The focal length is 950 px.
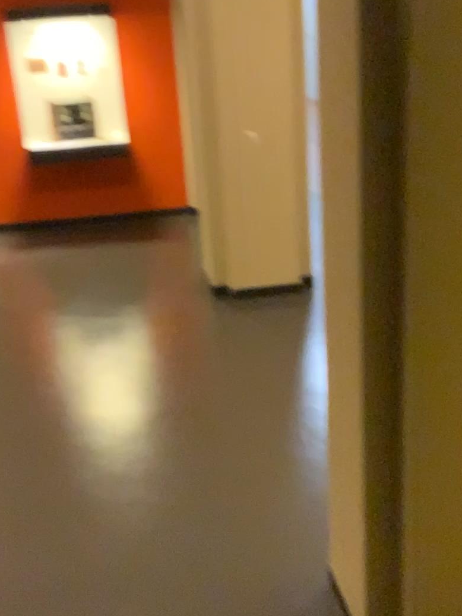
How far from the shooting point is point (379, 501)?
3.31 meters

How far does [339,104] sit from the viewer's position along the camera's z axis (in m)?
2.92

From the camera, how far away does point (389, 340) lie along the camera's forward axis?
3099mm

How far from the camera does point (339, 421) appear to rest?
3.29m

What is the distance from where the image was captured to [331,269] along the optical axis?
3141 millimetres

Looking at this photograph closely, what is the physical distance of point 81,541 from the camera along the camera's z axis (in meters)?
4.35
